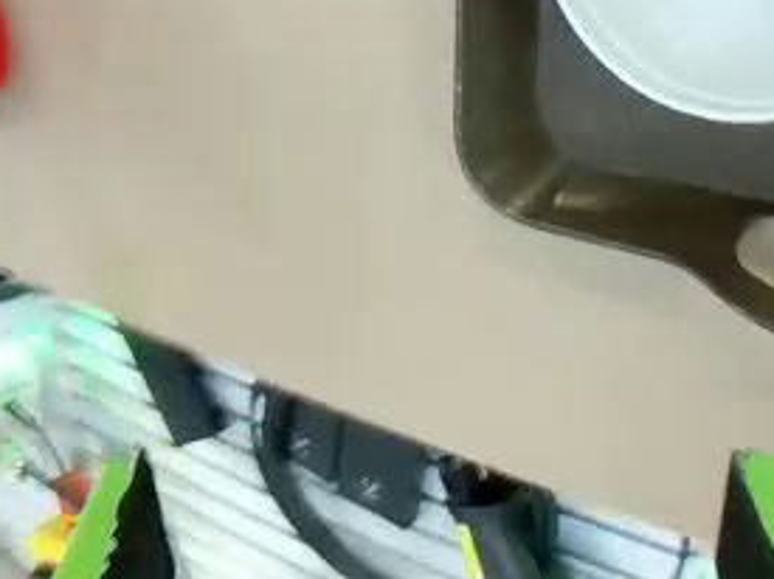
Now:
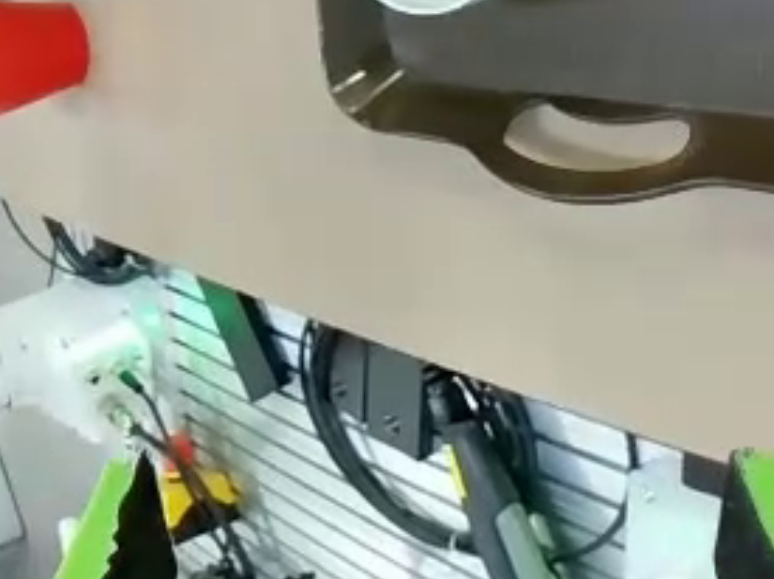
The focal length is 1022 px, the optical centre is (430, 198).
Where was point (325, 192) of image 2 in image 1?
[401, 278]
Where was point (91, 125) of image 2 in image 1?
[21, 144]
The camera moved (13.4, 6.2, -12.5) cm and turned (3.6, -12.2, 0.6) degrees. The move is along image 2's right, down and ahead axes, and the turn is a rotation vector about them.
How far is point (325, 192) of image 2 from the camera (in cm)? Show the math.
Match in image 1: (401, 278)
Lens distortion: small
With the camera's turn undone = (401, 278) rotated by (-3.6, 12.2, -0.6) degrees = (623, 344)
Parallax in x = 623 - 325 = 298 px
Pixels from centre = 623 - 430 = 193 px
Depth = (focal length * move right - pixels from centre * move ahead) / parallax = (1022 * 13.4 - 193 * (-12.5)) / 298 = (13694.8 - (-2412.5)) / 298 = 16107.3 / 298 = 54.1 cm
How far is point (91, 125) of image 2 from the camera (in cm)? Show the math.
Match in image 1: (21, 144)
Lens distortion: too large to triangulate
Depth: about 73.0 cm
